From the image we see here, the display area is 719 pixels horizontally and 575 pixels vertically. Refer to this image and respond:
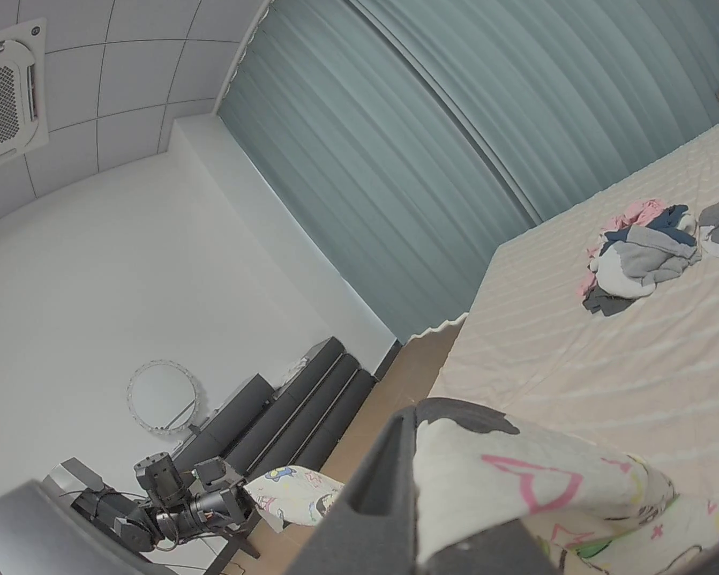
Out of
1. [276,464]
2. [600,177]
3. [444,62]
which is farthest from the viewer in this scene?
[276,464]

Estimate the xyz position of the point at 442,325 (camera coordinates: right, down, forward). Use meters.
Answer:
(0.687, 0.327, 2.254)

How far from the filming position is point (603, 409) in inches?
14.21

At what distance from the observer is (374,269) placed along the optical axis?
2283 millimetres

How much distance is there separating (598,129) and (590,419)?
1473mm

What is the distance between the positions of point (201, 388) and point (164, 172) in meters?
1.917

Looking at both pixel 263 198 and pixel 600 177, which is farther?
pixel 263 198

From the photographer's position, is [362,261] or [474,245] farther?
[362,261]

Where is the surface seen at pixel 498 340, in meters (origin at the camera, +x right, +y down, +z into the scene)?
(0.441, 0.177, 0.817)

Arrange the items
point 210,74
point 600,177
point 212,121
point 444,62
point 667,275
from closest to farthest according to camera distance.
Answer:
point 667,275 < point 600,177 < point 444,62 < point 210,74 < point 212,121

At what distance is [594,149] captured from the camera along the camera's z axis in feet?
3.367

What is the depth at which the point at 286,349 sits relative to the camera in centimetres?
233.4

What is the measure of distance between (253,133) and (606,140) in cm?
265.0

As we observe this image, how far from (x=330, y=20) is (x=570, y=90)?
1.586 metres

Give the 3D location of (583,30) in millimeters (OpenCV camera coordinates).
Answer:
(1054, -1276, 732)

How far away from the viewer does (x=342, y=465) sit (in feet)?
5.418

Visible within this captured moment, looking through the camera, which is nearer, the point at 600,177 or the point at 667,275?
the point at 667,275

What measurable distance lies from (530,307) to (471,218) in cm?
99.6

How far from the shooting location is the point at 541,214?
1.367m

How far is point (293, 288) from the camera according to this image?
222.2 centimetres

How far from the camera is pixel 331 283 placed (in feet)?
7.962

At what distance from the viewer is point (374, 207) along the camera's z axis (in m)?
1.992

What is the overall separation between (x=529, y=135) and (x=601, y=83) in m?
0.495
